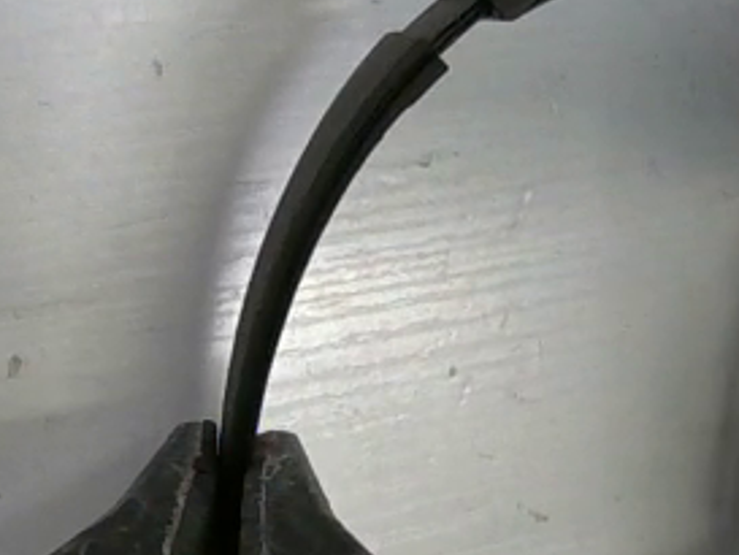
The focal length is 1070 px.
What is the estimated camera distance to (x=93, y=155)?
14.4 centimetres

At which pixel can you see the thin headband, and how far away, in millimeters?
[326,190], 130 millimeters

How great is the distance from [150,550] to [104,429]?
61 mm

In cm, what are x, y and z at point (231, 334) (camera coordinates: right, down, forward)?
(-2.1, 0.9, 15.8)

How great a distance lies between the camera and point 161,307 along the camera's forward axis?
153 mm

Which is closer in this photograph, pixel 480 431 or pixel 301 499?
pixel 301 499

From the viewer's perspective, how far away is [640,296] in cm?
18.6

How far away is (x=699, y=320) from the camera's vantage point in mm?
193

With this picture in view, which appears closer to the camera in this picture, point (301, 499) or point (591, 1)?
point (301, 499)

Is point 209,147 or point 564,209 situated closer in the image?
point 209,147

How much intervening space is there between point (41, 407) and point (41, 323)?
0.49 inches

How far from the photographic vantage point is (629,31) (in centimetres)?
17.4

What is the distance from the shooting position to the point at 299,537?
10.0cm

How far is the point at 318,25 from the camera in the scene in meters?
0.153

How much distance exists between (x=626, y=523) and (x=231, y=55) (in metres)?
0.112

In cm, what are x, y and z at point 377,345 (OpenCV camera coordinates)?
(0.1, 1.1, 16.8)

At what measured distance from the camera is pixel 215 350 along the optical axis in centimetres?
15.8

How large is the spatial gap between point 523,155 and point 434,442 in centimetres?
4.9
